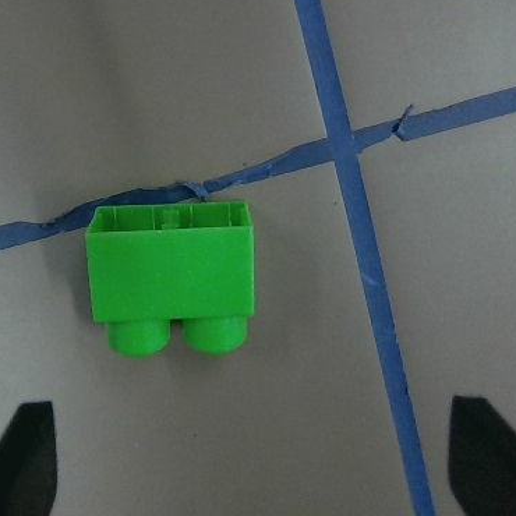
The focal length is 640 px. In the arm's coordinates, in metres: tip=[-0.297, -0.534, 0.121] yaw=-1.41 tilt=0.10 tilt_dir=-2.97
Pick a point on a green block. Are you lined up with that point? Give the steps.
Green block: at (169, 279)
Spot straight below the gripper: (233, 291)
Error right in the image ≈ -0.024 m
Error up in the image ≈ 0.005 m
Image right, in the arm's axes = (cos(yaw), sin(yaw)) = (cos(-1.41), sin(-1.41)) = (0.160, -0.987)
Image up, in the arm's axes = (-sin(yaw), cos(yaw)) = (0.987, 0.160)
Move = error right × image right + error up × image up = -0.024 × (0.160, -0.987) + 0.005 × (0.987, 0.160) = (0.001, 0.024) m
Target = tip + move = (-0.297, -0.534) + (0.001, 0.024) = (-0.296, -0.510) m
Length of the move = √(0.001² + 0.024²) = 0.024 m
Lined up (within 0.02 m)? 0.024 ≥ 0.02, so no
